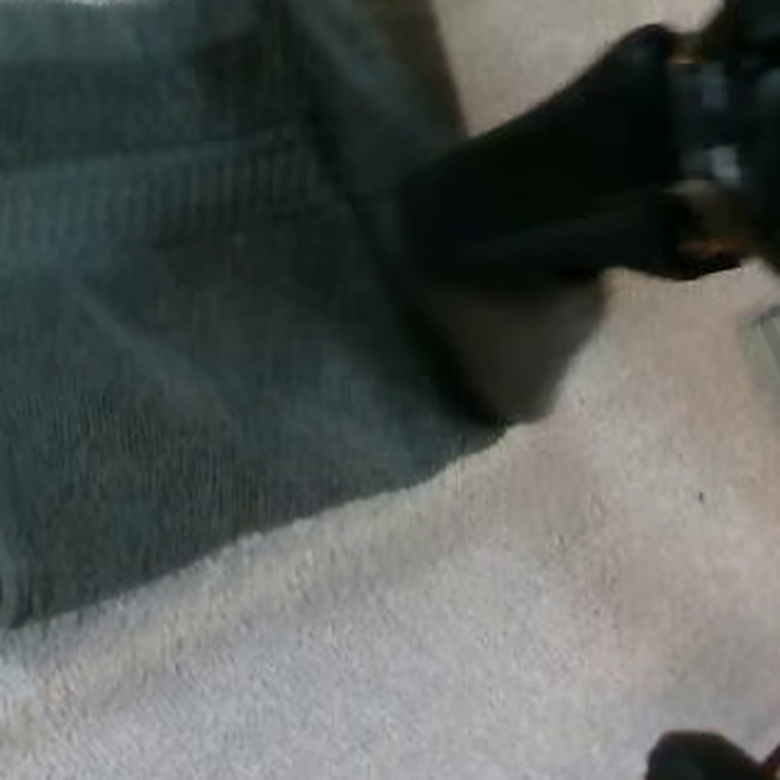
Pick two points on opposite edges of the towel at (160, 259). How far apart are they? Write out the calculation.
Physical span ≈ 12.5 cm
Edge pixels: (97, 7), (230, 539)
Span in the image = √((230 - 97)² + (539 - 7)²) = 548 px
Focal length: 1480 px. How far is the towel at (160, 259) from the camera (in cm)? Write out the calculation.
Distance from the camera = focal length · physical span / span in the image = 1480 · 12.5 / 548 = 33.8 cm
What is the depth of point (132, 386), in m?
0.316
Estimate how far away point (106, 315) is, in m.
0.318
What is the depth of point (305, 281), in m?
0.355
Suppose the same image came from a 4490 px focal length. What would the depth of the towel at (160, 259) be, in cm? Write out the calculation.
Distance from the camera = focal length · physical span / span in the image = 4490 · 12.5 / 548 = 102.4 cm
